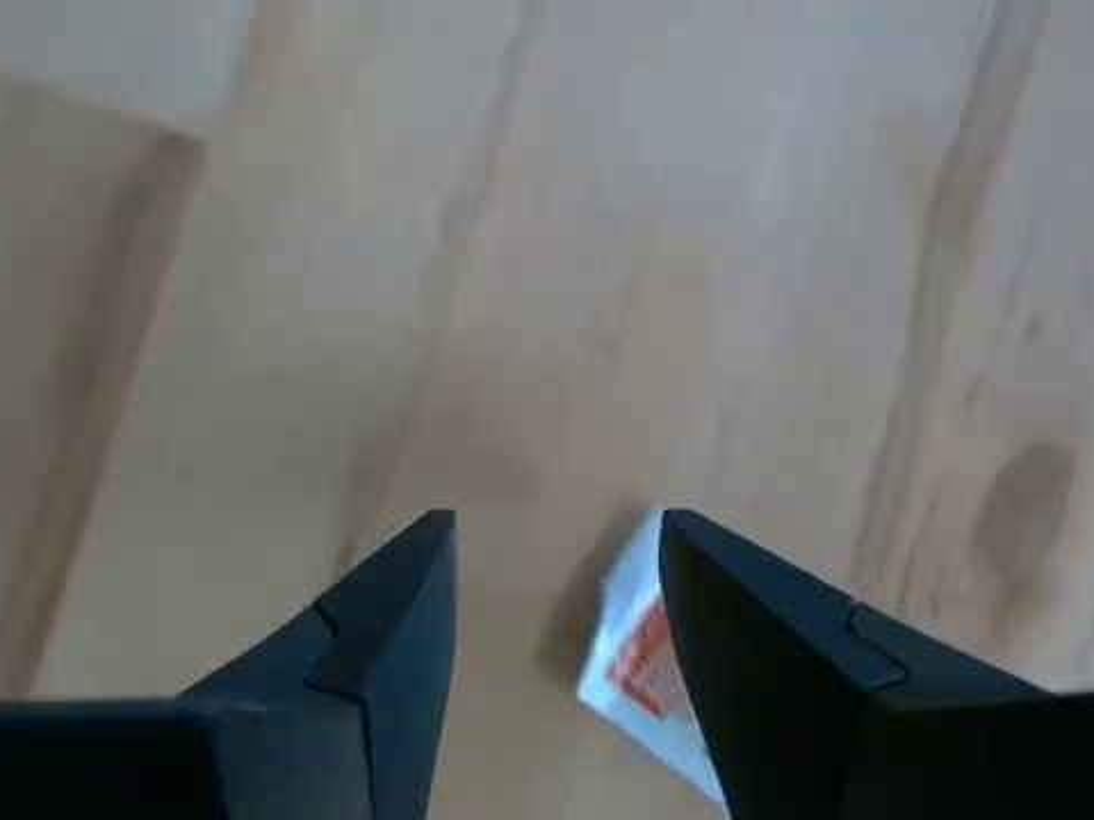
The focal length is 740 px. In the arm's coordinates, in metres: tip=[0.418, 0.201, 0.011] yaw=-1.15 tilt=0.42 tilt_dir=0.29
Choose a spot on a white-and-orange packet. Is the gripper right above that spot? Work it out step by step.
White-and-orange packet: at (634, 663)
Spot straight below the gripper: (555, 524)
Error right in the picture: about 0.014 m
Error up in the picture: about -0.024 m
Picture right, in the arm's axes = (cos(yaw), sin(yaw)) = (cos(-1.15), sin(-1.15)) = (0.408, -0.913)
Picture up, in the arm's axes = (-sin(yaw), cos(yaw)) = (0.913, 0.408)
Move = error right * picture right + error up * picture up = 0.014 * (0.408, -0.913) + (-0.024) * (0.913, 0.408) = (-0.016, -0.023) m
Target = tip + move = (0.418, 0.201) + (-0.016, -0.023) = (0.402, 0.178) m
Length of the move = sqrt((-0.016)^2 + (-0.023)^2) = 0.028 m
Lined up (within 0.02 m)? 0.028 >= 0.02, so no
